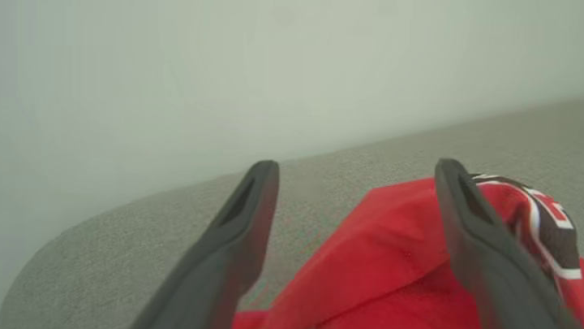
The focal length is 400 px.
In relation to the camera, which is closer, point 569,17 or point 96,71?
point 96,71

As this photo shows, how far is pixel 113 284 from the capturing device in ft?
0.799

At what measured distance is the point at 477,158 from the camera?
0.361 meters

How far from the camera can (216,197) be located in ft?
1.008

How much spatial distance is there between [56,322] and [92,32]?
0.210 m

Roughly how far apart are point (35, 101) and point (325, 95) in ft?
0.820

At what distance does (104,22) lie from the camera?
33.0 cm

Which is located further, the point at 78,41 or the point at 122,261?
the point at 78,41

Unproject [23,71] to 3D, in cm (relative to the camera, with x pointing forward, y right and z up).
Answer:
(33.5, -19.7, 6.9)

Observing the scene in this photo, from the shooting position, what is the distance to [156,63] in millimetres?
361

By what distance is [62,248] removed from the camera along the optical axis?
0.276m

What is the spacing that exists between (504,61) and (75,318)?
515mm

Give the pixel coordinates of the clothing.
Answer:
(380, 325)

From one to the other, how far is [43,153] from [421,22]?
378mm

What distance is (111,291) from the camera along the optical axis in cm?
24.1

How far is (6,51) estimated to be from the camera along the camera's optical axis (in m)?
0.323

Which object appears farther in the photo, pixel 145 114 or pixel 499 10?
pixel 499 10

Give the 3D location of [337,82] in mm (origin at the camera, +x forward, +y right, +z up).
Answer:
(429, 50, 89)
